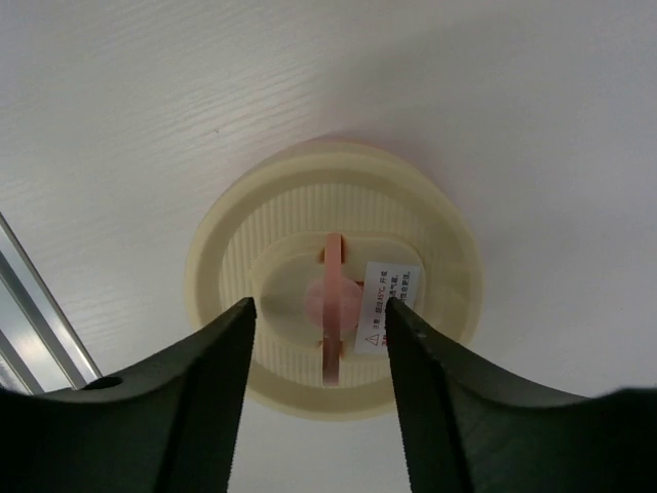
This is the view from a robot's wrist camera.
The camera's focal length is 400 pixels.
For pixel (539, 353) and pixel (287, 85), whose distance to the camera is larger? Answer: pixel (539, 353)
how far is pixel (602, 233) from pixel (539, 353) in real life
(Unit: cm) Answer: 7.8 cm
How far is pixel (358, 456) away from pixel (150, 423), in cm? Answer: 24.2 cm
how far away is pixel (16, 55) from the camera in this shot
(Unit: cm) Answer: 18.6 cm
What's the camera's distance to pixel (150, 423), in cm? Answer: 6.1 cm
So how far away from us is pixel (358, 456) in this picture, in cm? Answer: 27.0 cm
